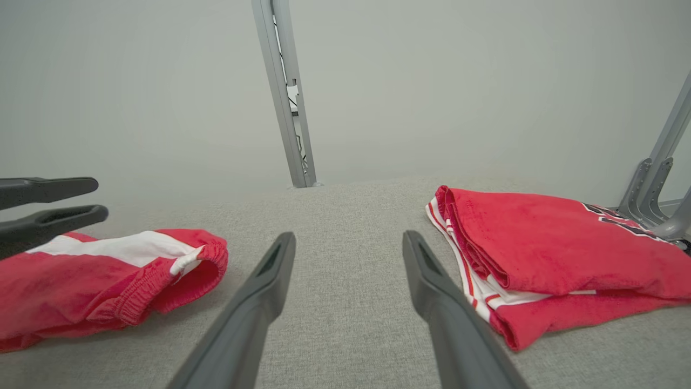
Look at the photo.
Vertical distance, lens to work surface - 180 mm
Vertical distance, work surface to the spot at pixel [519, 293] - 21 mm
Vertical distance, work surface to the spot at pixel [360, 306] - 0 mm
